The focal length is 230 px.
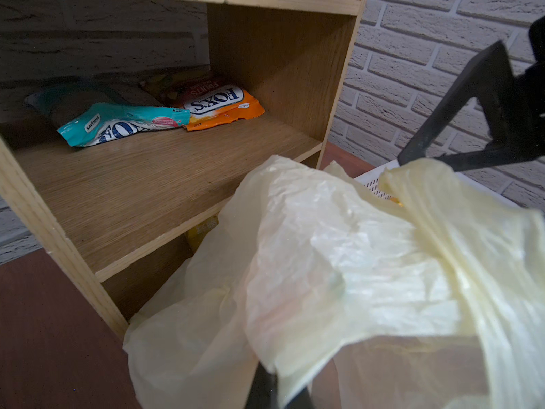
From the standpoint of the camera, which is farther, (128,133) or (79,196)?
(128,133)

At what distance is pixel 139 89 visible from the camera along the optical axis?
340 millimetres

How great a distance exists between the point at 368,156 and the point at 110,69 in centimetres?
66.2

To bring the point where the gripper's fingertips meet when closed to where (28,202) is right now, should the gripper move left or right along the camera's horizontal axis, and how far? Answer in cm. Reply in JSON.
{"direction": "left", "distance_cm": 11.9}

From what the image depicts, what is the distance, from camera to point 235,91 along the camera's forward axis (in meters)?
0.372

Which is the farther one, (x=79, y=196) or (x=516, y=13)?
(x=516, y=13)

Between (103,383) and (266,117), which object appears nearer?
(103,383)

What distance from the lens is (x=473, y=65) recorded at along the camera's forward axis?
0.130 m

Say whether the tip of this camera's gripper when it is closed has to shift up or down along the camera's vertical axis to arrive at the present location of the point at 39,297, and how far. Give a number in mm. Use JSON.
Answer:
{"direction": "down", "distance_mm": 62}

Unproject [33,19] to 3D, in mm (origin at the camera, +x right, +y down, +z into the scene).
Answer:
(-270, -196, 276)

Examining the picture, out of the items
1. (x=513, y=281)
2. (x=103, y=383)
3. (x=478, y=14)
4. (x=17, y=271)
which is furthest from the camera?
(x=478, y=14)

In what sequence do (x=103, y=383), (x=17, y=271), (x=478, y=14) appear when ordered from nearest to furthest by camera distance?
1. (x=103, y=383)
2. (x=17, y=271)
3. (x=478, y=14)

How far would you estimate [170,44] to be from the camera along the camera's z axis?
1.272ft

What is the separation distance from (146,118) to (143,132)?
0.031m

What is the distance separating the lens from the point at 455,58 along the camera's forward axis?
1.655ft

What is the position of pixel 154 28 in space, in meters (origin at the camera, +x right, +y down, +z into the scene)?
(-0.178, -0.248, 0.362)

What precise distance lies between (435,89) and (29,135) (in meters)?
0.742

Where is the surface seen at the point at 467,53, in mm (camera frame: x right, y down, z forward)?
(415, -299, 487)

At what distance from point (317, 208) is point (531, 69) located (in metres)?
0.156

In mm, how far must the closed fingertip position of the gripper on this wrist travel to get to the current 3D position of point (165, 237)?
140

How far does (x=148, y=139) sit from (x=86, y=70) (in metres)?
0.146

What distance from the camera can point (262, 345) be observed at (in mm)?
70

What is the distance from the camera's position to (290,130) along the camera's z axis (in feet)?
1.180

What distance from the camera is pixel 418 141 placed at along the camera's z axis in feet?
0.437

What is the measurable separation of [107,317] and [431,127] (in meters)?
0.264

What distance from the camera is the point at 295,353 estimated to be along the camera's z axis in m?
0.066

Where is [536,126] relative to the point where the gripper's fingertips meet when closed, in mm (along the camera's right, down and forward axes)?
(153, -97, 40)
